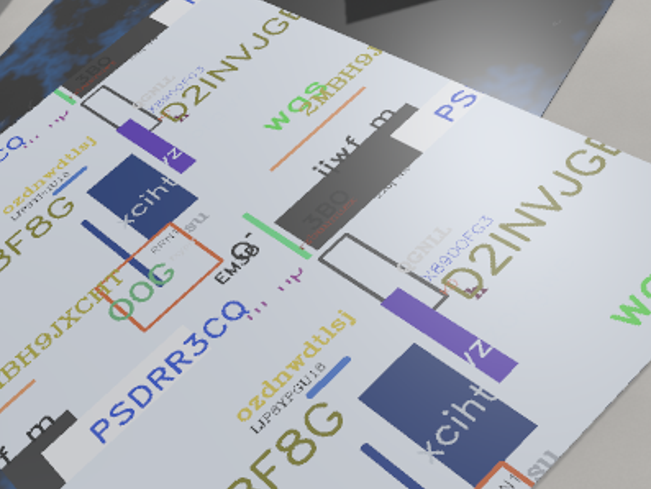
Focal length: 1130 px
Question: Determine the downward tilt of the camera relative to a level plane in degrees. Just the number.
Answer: 45

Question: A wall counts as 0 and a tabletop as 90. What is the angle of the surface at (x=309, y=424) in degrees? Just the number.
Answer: 90

